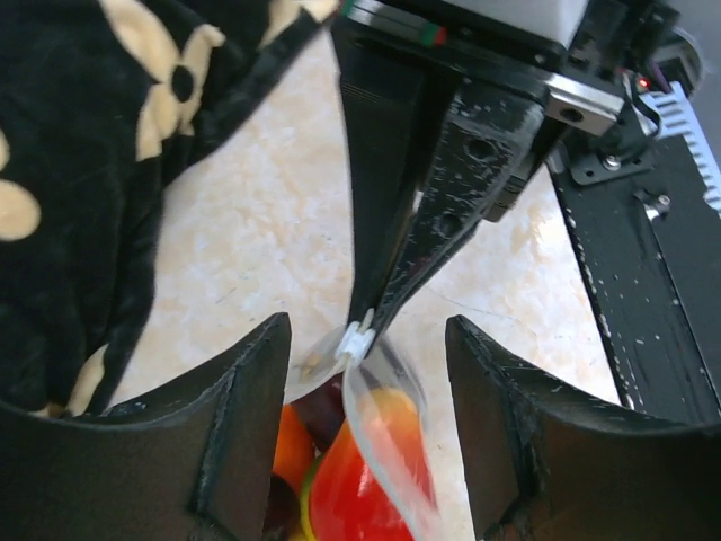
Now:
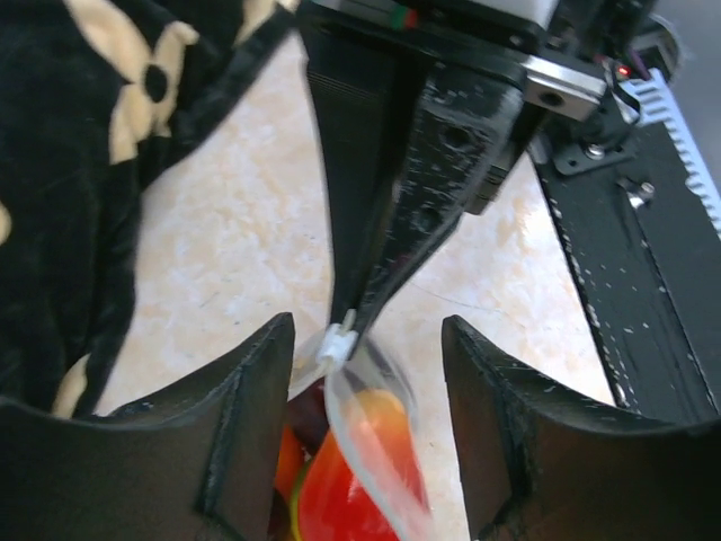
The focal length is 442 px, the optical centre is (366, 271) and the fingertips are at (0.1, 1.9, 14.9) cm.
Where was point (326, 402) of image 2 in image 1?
[343, 397]
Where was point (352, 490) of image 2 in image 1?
[362, 485]
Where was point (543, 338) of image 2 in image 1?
[554, 346]
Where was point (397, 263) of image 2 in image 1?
[416, 265]
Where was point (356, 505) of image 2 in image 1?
[367, 499]
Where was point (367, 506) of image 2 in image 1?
[378, 500]
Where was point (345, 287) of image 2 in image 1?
[364, 287]
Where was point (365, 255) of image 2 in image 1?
[385, 257]
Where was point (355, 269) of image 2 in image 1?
[375, 270]
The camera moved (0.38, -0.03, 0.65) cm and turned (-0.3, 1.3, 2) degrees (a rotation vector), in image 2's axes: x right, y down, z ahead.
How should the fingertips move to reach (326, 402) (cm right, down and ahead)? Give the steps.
Match in image 1: (343, 397)
Lens distortion: small, but the point shifts too little to triangulate reliably
Estimated depth ≈ 15.6 cm
Right of the camera = (x − centre x) × depth ÷ focal length = (326 − 366) × 15.6 ÷ 442 = -1.4 cm
Down from the camera = (y − centre y) × depth ÷ focal length = (402 − 271) × 15.6 ÷ 442 = 4.6 cm
Offset = (right, down, depth) − fingertips = (-1.4, 4.6, 15.6) − (0.1, 1.9, 14.9) = (-1.5, 2.7, 0.7) cm
Would closing now pinch that exact spot? no
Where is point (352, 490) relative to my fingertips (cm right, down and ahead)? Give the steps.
Match in image 1: (362, 485)
Lens distortion: small
Corrected for the turn = (362, 485) rotated by (0.3, -1.3, -2) degrees = (359, 482)
Disparity in y = 482 − 490 = -8 px, too small to triangulate
Estimated depth ≈ 19.7 cm
Right of the camera = (x − centre x) × depth ÷ focal length = (352 − 366) × 19.7 ÷ 442 = -0.6 cm
Down from the camera = (y − centre y) × depth ÷ focal length = (490 − 271) × 19.7 ÷ 442 = 9.8 cm
Offset = (right, down, depth) − fingertips = (-0.6, 9.8, 19.7) − (0.1, 1.9, 14.9) = (-0.7, 7.9, 4.8) cm
Would closing now pinch that exact spot? no
